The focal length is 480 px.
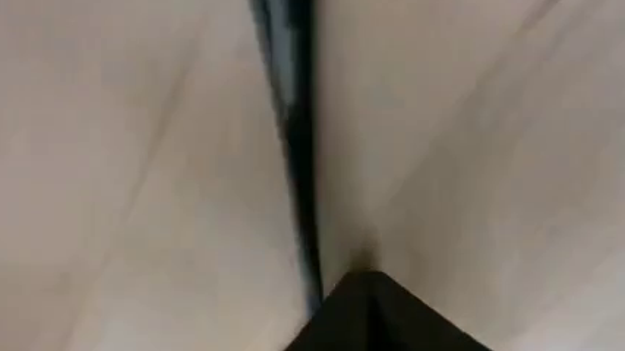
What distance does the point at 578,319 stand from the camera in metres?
0.108

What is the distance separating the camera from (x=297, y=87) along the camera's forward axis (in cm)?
9.1

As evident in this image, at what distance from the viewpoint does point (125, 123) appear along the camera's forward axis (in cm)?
9.8

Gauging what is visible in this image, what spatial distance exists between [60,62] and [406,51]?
6.8 cm

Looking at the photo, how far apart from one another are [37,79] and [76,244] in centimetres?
4.0

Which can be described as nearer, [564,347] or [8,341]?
[564,347]

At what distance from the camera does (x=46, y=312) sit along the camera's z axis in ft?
0.414

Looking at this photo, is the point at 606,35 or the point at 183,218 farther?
the point at 183,218

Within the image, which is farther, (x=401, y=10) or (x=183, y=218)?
(x=183, y=218)

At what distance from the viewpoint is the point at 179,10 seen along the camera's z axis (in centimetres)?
8.8

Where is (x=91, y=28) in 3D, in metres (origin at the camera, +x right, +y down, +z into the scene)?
(-0.042, -0.028, 0.092)

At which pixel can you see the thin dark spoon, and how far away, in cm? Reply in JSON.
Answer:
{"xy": [294, 120], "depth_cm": 9.3}

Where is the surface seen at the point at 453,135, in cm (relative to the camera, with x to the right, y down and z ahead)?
(2.7, -0.8, 9.2)

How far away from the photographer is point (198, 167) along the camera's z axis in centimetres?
10.0

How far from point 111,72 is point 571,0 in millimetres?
84

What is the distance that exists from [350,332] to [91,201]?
0.070 meters

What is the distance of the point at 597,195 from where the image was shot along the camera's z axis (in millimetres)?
95

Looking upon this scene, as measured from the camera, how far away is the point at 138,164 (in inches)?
4.01
